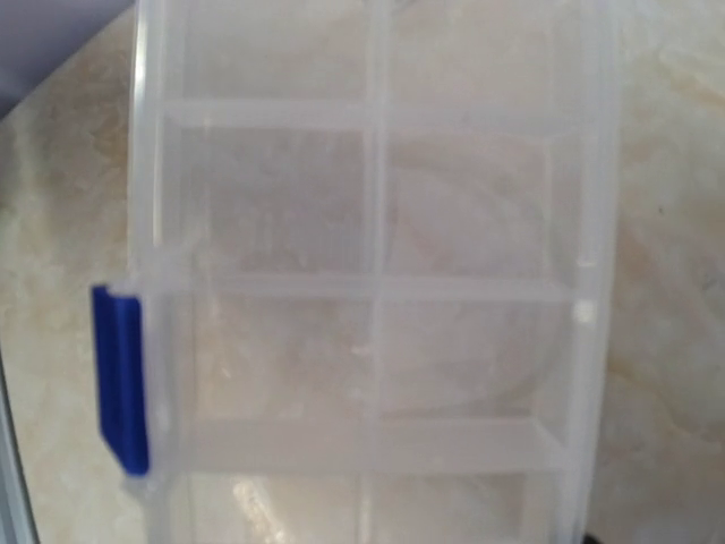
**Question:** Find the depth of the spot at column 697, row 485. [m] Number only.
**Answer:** 0.162

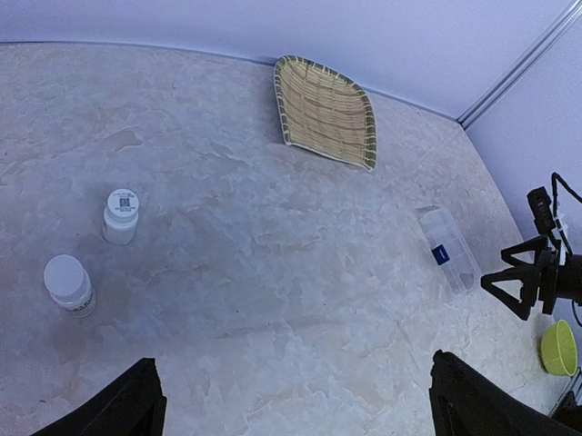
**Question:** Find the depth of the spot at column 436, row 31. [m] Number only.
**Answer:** 0.522

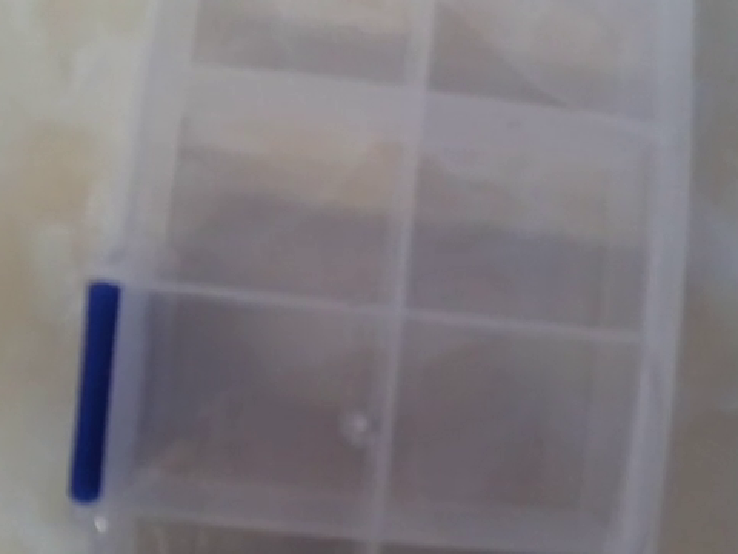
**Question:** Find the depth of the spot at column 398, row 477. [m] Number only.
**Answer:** 0.105

